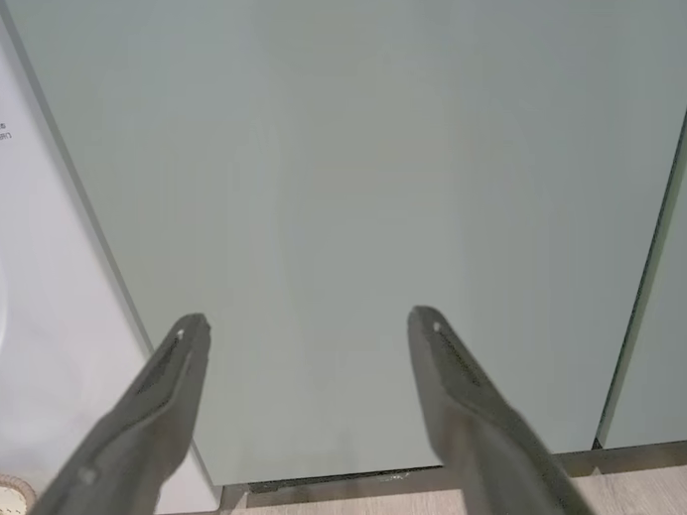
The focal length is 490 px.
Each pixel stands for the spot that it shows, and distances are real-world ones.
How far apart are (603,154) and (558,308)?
0.138 m

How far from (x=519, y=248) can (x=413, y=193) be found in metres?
0.103

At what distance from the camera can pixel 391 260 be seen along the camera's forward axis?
0.377 metres

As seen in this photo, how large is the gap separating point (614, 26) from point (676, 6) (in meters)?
0.040

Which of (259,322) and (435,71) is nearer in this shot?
(435,71)

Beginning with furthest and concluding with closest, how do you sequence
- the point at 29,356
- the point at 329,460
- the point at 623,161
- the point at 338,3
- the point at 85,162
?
1. the point at 329,460
2. the point at 29,356
3. the point at 623,161
4. the point at 85,162
5. the point at 338,3

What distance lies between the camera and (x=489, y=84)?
0.312 m

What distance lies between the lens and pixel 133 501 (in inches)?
2.47

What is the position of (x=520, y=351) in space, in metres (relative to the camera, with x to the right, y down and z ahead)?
(0.159, 0.087, 0.448)

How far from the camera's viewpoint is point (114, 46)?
27.2 cm

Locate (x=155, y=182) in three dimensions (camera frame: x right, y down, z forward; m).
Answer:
(-0.130, -0.051, 0.320)

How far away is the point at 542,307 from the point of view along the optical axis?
421 millimetres

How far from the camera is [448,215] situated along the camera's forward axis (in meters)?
0.361

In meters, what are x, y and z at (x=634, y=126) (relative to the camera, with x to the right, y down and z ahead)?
(0.199, -0.090, 0.340)

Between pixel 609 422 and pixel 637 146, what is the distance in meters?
0.317

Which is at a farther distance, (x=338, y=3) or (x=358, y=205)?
(x=358, y=205)

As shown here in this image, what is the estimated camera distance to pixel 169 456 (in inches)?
2.95

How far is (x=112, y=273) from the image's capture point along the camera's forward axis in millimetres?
364

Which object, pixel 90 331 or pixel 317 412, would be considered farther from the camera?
pixel 317 412

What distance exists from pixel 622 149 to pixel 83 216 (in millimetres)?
386

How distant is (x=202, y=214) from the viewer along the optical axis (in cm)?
33.7

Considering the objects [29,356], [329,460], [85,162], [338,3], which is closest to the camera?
[338,3]
